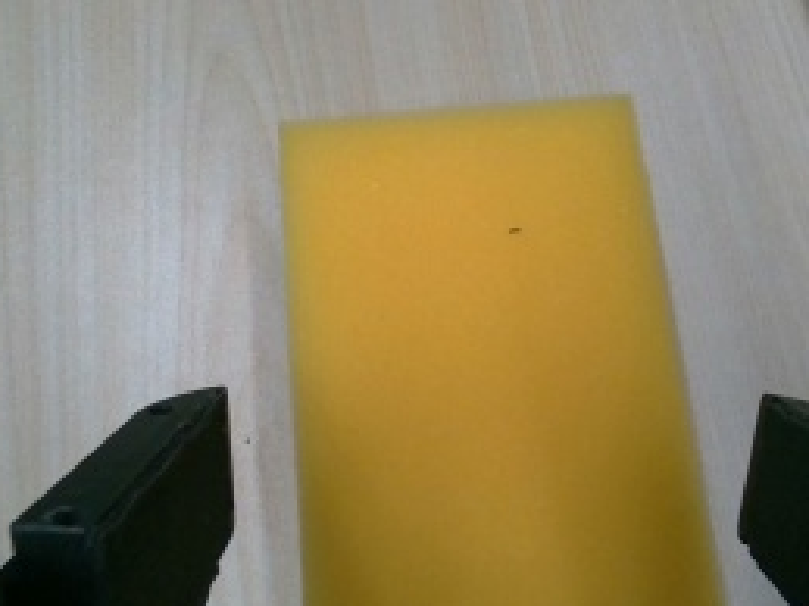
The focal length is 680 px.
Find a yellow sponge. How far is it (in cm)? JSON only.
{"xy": [510, 588], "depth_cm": 11.0}
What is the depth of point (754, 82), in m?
0.17
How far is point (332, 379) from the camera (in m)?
0.12
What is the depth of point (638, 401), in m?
0.12
